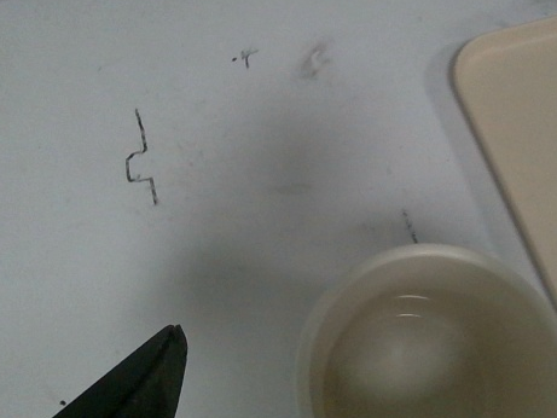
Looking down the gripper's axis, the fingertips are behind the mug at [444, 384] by 88 mm.
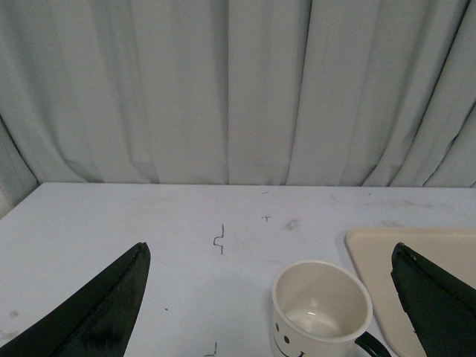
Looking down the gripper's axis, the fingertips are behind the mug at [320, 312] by 156 mm.
